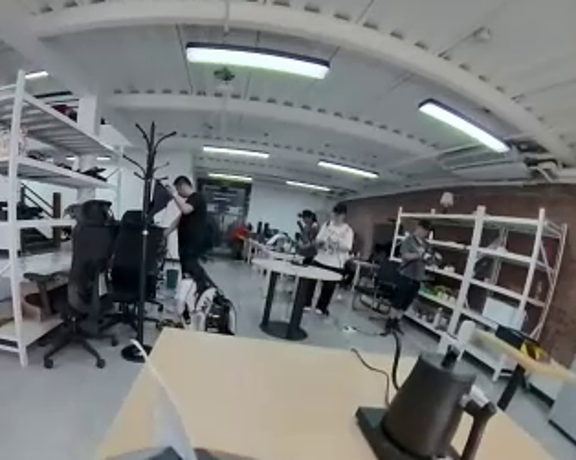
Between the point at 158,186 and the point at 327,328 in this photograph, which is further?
the point at 327,328

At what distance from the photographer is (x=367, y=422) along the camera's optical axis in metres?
0.457

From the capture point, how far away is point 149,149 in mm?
1771

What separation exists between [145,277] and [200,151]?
3.844m

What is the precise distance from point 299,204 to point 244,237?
4.002ft

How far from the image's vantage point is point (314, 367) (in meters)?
0.700

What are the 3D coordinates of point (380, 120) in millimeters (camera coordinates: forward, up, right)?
(4185, 1566, 1342)

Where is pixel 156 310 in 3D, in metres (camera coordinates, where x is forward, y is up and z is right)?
(2.617, -0.823, -1.366)

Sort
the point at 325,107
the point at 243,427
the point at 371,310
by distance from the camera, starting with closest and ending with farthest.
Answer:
the point at 243,427 → the point at 325,107 → the point at 371,310

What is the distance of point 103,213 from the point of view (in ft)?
5.007

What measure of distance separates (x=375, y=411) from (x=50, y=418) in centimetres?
152.8

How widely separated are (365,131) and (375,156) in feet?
3.494

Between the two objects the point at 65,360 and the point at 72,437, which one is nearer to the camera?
the point at 72,437

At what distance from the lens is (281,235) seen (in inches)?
193.89

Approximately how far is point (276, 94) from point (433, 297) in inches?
146.54

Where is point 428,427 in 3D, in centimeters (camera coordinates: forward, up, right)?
(37.7, -28.7, 24.9)

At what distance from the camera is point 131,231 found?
71.19 inches

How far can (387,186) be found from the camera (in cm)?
623.0

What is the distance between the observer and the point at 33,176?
1773 millimetres

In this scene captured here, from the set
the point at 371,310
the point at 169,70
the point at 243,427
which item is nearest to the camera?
the point at 243,427

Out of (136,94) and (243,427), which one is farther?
(136,94)

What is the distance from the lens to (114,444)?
0.257 metres

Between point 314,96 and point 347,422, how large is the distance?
12.873 feet
